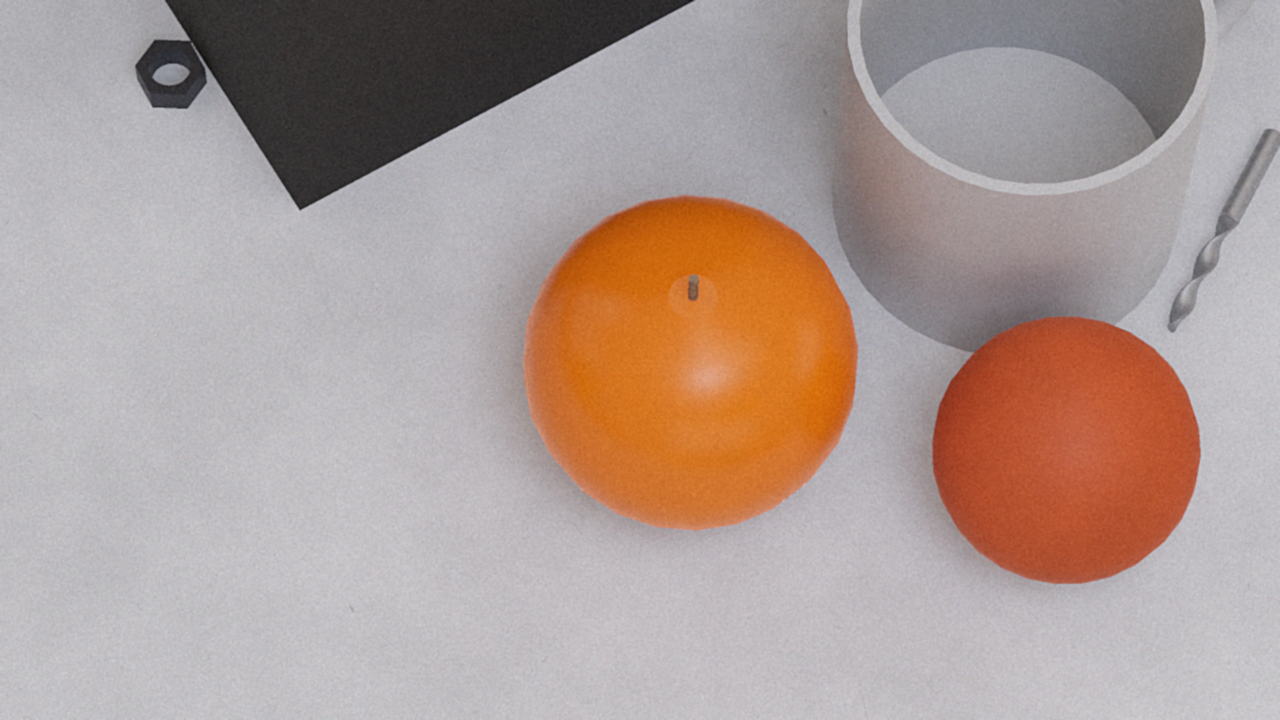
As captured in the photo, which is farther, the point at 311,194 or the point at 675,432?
the point at 311,194

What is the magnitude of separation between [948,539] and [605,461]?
10.2 centimetres

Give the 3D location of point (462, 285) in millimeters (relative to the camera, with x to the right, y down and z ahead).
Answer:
(-46, -19, 1379)

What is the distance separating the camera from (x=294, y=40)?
4.282ft

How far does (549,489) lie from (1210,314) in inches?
7.00

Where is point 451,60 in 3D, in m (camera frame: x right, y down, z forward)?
(-0.048, -0.077, 1.363)

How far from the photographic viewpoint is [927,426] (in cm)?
136.3

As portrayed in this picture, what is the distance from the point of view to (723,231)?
130.5cm

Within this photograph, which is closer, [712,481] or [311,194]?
[712,481]

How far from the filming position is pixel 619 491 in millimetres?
1307

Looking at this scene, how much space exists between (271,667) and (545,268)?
0.130 metres

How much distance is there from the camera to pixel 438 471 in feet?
4.453

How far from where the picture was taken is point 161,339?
137.2cm

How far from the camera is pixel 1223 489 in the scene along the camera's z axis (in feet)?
4.451

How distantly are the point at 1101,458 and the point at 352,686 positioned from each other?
19.7cm

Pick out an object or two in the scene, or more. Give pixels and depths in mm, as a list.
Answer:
- ball [1066, 450]: 1291 mm

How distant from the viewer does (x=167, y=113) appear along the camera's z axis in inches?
55.08
